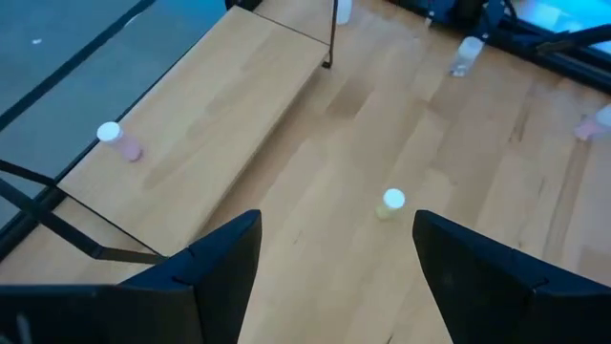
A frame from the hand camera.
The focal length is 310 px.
The spot at pixel [228, 268] and the tiny pink-tinted bottle seen at [117, 140] sit about 377 millimetres from each other.
The tiny pink-tinted bottle seen at [117, 140] is at a depth of 378 millimetres.
The small yellow-green bottle seen at [390, 203] sits 392 millimetres from the camera.
The depth of the spot at pixel [213, 192] is 410 millimetres.
